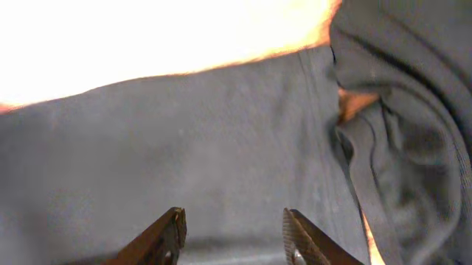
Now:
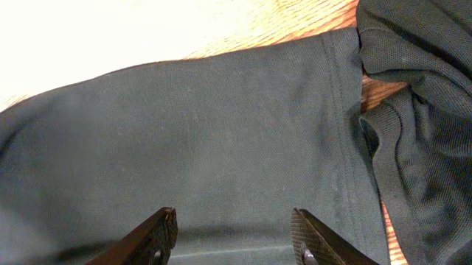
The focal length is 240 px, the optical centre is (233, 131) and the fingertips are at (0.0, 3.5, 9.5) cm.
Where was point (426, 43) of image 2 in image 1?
[393, 59]
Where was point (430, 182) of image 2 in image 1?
[403, 189]
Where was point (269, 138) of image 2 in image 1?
[254, 150]
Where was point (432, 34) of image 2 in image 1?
[397, 51]
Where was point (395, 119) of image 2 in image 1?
[368, 130]
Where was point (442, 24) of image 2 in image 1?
[405, 42]
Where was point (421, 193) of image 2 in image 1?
[395, 199]
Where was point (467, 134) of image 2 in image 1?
[433, 143]
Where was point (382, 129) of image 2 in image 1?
[357, 140]
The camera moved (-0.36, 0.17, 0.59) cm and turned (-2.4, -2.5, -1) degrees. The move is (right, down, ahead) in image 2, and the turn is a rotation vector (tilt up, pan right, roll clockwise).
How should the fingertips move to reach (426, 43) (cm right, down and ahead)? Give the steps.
Same point in image 1: (393, 59)
Lens distortion: small
With the camera's turn undone = (393, 59) rotated by (2.4, 2.5, 1) degrees = (412, 48)
Shift in x = 412 - 426 = -14 px
Pixels from centre = 412 - 233 = 179 px
Depth = (focal length · move right - pixels from centre · move ahead) / shift = (240 · (-0.36) - 179 · 0.59) / (-14) = (-86.4 - 105.61) / (-14) = -192.01 / (-14) = 13.7 cm
Right of the camera ≈ 11.2 cm
Down from the camera ≈ -5.1 cm
Offset = (right, down, depth) - fingertips = (11.2, -5.1, 13.7) - (0.0, 3.5, 9.5) = (11.2, -8.6, 4.2) cm
If I closed now, would that point be between the fingertips? no
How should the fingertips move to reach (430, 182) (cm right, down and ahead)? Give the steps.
Same point in image 1: (403, 189)
Lens distortion: small
With the camera's turn undone = (403, 189) rotated by (2.4, 2.5, 1) degrees = (416, 183)
Shift in x = 416 - 430 = -14 px
Pixels from centre = 416 - 233 = 183 px
Depth = (focal length · move right - pixels from centre · move ahead) / shift = (240 · (-0.36) - 183 · 0.59) / (-14) = (-86.4 - 107.97) / (-14) = -194.37 / (-14) = 13.9 cm
Right of the camera = (x - centre x) · depth / focal length = (430 - 233) · 13.9 / 240 = 11.4 cm
Down from the camera = (y - centre y) · depth / focal length = (182 - 131) · 13.9 / 240 = 3.0 cm
Offset = (right, down, depth) - fingertips = (11.4, 3.0, 13.9) - (0.0, 3.5, 9.5) = (11.4, -0.5, 4.4) cm
If I closed now, would that point be between the fingertips? no
